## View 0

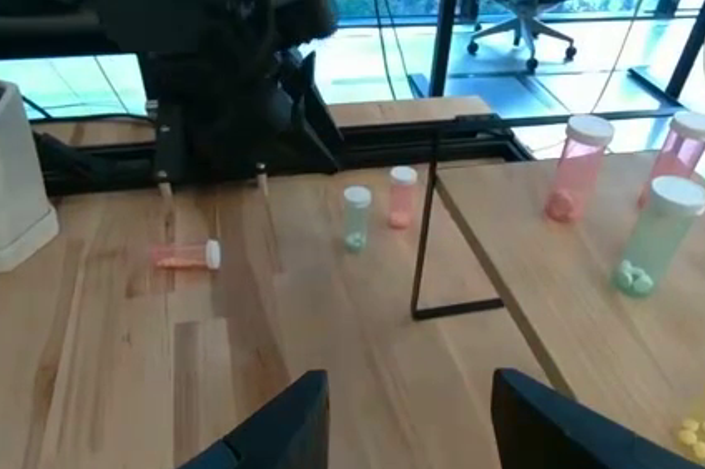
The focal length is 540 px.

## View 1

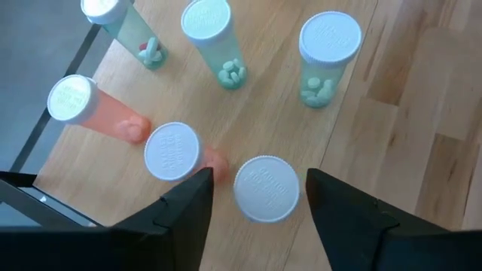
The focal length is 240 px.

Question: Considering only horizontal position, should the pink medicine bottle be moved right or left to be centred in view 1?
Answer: right

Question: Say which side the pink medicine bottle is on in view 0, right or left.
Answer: right

